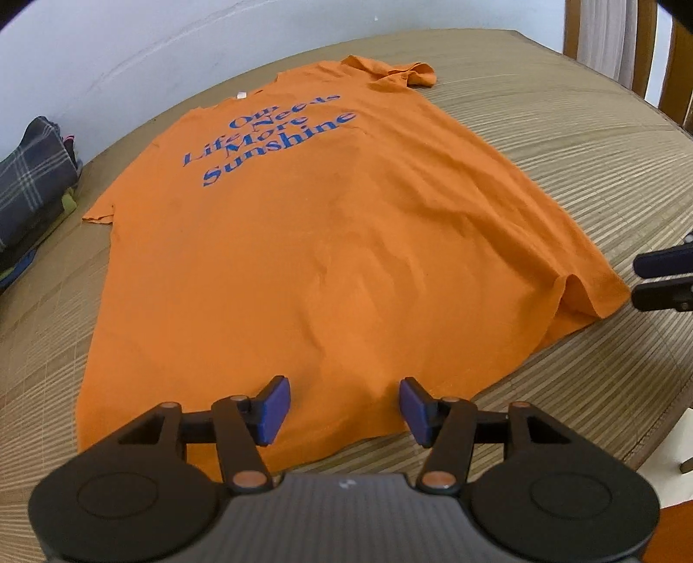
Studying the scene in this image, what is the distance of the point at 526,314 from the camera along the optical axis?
169mm

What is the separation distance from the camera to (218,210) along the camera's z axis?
27.4 centimetres

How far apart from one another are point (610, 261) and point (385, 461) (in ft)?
0.68

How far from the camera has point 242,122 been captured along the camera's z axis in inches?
14.71

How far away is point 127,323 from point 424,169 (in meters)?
0.27

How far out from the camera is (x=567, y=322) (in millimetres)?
164

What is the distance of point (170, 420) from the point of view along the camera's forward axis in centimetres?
7.6

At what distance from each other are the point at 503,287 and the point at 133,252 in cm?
32.4

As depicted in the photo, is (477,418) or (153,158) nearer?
(477,418)

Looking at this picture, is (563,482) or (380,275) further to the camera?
(380,275)

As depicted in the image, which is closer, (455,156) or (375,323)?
(375,323)

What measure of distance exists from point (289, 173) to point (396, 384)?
8.39 inches

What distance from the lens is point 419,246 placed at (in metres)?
0.21

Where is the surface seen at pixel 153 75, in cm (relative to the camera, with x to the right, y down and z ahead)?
(-41.0, -48.9, 47.0)

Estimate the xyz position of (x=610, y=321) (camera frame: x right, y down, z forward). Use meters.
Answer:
(0.171, 0.011, 0.159)

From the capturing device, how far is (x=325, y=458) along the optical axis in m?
0.16

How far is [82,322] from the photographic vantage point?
0.24 metres

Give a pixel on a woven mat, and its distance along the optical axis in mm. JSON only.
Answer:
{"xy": [563, 143], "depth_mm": 253}
